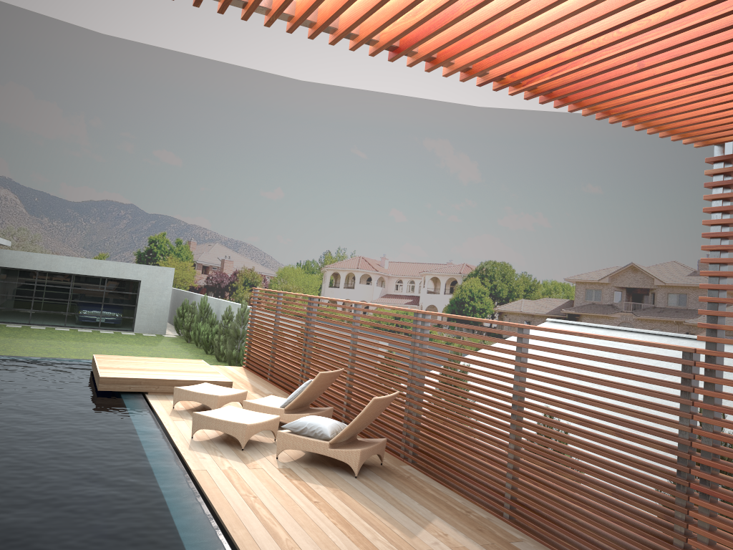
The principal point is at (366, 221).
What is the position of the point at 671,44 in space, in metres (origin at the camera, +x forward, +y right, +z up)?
(2.78, 1.34, 0.78)

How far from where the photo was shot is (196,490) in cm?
557

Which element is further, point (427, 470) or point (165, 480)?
point (427, 470)

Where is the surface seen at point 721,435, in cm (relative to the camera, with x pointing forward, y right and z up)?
(395, 222, -133)

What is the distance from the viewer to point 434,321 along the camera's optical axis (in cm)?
711

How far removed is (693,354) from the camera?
13.9 ft

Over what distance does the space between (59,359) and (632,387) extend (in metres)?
11.0

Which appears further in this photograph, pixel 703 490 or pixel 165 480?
pixel 165 480

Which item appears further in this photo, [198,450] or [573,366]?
[198,450]

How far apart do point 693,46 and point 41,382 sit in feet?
32.8

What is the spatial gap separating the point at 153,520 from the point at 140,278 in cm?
2255

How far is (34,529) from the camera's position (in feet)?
14.5

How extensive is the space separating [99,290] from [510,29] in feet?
84.1

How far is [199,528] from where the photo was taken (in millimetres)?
4765

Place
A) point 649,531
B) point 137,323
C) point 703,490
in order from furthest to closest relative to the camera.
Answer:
point 137,323 → point 649,531 → point 703,490

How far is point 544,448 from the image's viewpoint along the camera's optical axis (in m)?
5.45

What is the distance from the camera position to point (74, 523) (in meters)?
4.62

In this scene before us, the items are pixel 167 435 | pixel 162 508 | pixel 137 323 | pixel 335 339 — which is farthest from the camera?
pixel 137 323

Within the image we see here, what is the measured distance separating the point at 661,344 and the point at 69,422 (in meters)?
6.54

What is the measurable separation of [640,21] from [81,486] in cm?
547

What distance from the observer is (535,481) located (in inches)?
210

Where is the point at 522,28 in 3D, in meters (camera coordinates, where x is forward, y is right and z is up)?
(2.84, 0.70, 0.87)

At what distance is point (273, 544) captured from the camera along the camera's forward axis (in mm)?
4588
